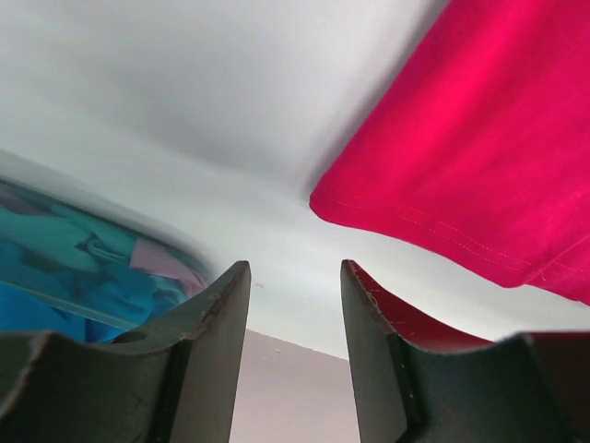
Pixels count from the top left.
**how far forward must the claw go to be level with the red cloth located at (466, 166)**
3.7cm.

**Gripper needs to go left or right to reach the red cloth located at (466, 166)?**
Right.

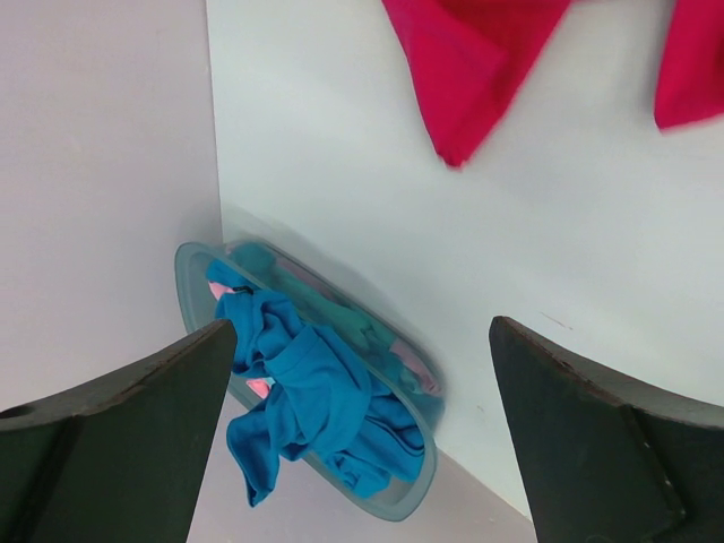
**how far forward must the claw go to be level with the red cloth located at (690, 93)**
12.2cm.

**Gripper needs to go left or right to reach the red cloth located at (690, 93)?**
Right.

